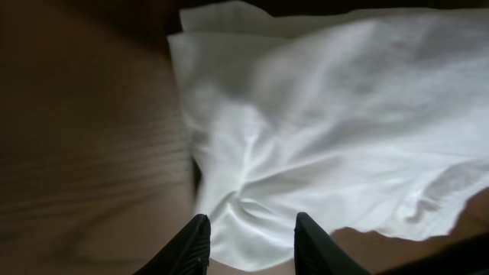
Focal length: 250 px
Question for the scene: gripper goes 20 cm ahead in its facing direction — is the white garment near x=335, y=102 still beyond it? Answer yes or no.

no

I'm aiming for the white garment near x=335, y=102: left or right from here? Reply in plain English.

The lateral correction needed for the white garment near x=335, y=102 is to the right.

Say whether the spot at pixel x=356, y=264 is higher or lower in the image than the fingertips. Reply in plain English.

In the image, the spot at pixel x=356, y=264 appears lower than the fingertips.

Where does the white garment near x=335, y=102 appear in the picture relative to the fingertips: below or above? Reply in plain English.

In the picture, the white garment near x=335, y=102 is above the fingertips.

